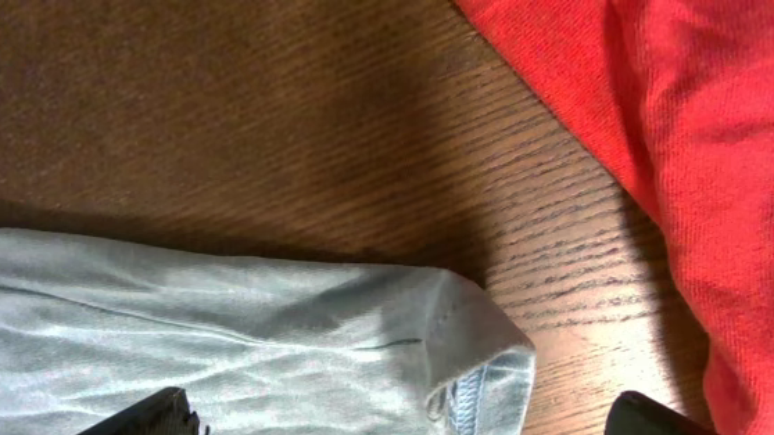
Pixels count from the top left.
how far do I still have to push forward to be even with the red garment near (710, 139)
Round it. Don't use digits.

Three centimetres.

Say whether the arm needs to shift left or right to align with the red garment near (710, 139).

Right.

